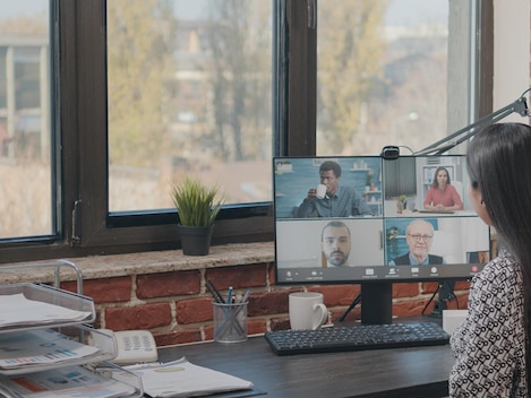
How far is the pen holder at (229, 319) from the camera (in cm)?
261.7
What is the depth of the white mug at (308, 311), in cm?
270.1
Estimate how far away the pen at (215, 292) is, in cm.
266.6
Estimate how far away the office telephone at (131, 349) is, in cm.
242.2
